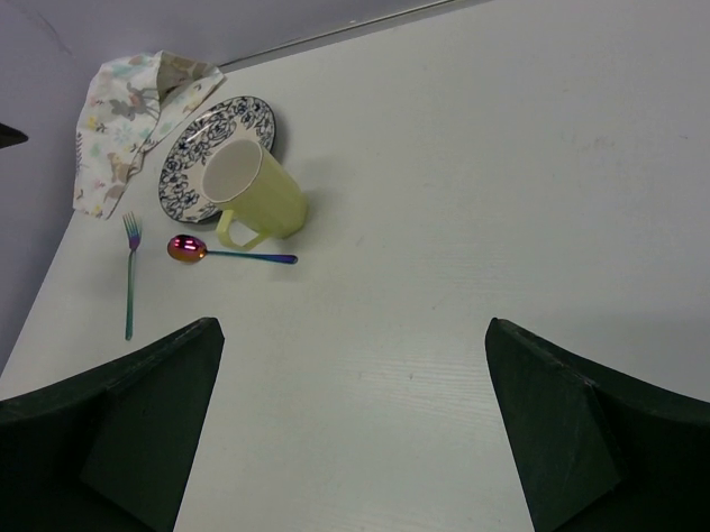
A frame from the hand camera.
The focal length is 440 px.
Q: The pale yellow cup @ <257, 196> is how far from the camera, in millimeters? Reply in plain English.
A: The camera is separated from the pale yellow cup @ <257, 196> by 457mm.
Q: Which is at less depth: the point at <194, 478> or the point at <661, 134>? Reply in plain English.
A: Of the point at <194, 478> and the point at <661, 134>, nearest the camera position is the point at <661, 134>.
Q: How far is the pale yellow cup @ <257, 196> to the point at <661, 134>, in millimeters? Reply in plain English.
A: The real-world distance between the pale yellow cup @ <257, 196> and the point at <661, 134> is approximately 382mm.
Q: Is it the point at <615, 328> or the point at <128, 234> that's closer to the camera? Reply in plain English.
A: The point at <615, 328> and the point at <128, 234> differ in depth, and the closer of them is the point at <615, 328>.
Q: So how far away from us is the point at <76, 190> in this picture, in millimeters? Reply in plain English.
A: From where the picture was taken, the point at <76, 190> is about 806mm away.
